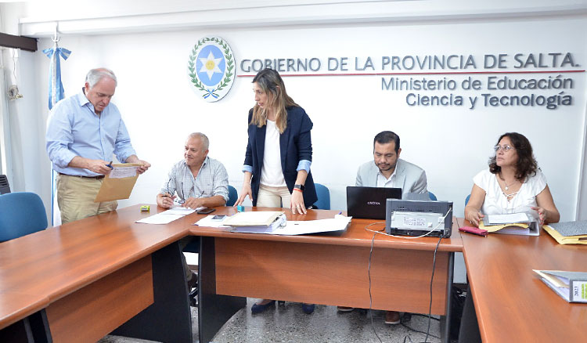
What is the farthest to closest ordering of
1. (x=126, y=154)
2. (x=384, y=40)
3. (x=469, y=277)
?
(x=384, y=40), (x=126, y=154), (x=469, y=277)

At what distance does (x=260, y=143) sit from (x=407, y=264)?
51.0 inches

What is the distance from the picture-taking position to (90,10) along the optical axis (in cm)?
433

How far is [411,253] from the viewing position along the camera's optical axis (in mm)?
2297

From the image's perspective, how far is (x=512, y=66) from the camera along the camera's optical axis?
12.0ft

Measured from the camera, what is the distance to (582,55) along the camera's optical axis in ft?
11.5

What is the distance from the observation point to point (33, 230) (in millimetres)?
2752

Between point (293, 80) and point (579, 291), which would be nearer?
point (579, 291)

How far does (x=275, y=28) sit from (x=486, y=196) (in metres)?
2.51

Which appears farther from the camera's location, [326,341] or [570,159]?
[570,159]

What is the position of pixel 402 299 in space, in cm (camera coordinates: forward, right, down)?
(234, 60, 71)

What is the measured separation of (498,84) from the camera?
369 centimetres

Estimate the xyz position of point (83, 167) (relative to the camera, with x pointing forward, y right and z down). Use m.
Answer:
(2.69, -1.33, -0.03)

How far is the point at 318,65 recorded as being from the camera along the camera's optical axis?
404 centimetres

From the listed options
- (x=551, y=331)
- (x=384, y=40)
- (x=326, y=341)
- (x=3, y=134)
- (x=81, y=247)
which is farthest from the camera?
(x=3, y=134)

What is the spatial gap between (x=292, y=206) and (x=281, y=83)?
0.84 m

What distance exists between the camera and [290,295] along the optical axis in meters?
2.47

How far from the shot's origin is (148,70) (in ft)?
14.8

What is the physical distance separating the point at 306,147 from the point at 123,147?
140cm

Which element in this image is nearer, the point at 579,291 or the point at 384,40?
the point at 579,291

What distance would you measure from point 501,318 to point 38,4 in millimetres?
5168

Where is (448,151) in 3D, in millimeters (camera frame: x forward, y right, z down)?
(3857, 1415, -182)

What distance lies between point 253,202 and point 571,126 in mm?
2764
